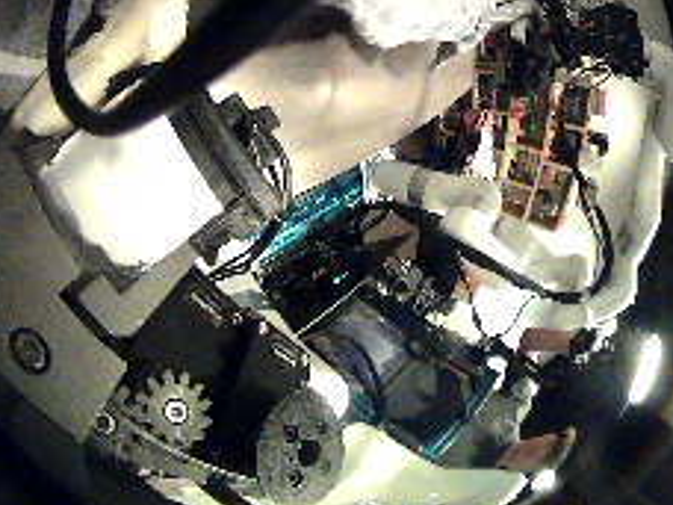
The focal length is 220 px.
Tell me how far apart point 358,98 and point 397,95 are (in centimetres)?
12.1

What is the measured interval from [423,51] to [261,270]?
0.630 m

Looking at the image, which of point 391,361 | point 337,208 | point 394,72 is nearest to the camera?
point 394,72

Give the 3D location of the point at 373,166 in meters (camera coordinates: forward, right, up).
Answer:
(0.544, 0.099, 0.212)

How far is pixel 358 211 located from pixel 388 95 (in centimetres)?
31.8

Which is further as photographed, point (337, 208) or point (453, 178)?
point (337, 208)

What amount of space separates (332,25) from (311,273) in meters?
0.528

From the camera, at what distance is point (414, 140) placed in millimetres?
1933

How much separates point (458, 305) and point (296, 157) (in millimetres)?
3631

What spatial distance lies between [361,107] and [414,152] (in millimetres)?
1978

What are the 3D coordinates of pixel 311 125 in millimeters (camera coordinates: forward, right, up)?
(283, -34, 179)

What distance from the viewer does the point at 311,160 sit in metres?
0.318

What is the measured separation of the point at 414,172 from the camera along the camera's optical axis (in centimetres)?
48.8

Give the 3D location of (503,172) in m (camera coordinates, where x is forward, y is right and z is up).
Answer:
(1.902, 1.729, 0.645)

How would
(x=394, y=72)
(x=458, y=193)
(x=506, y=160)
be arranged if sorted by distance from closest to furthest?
(x=394, y=72), (x=458, y=193), (x=506, y=160)

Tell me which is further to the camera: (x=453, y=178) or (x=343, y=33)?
(x=453, y=178)

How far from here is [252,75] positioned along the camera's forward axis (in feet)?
0.620

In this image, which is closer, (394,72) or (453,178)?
(394,72)

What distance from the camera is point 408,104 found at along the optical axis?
41.2 centimetres

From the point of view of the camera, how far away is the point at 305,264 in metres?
0.562

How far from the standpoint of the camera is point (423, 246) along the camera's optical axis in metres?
3.063

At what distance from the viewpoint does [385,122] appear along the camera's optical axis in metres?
0.388

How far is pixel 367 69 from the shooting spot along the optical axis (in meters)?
0.290
